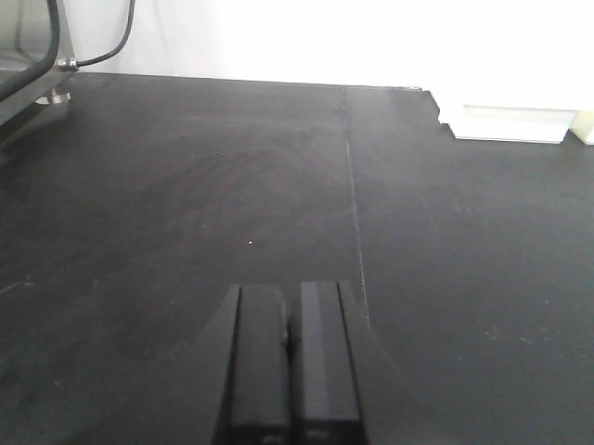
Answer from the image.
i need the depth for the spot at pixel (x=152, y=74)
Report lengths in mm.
783 mm
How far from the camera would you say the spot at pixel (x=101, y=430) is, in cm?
6.4 cm
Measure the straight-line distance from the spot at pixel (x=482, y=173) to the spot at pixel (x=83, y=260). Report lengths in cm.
40.7 cm
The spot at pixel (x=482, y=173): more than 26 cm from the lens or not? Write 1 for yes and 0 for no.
1
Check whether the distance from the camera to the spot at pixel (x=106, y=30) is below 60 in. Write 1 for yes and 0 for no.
1
